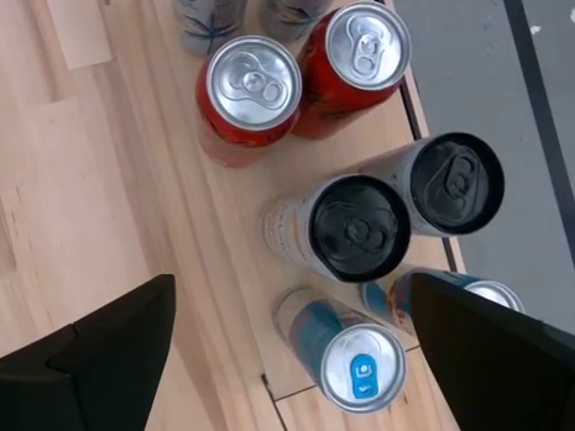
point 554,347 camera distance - 0.07 metres
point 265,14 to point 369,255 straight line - 0.22 metres
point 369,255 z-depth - 0.21 metres
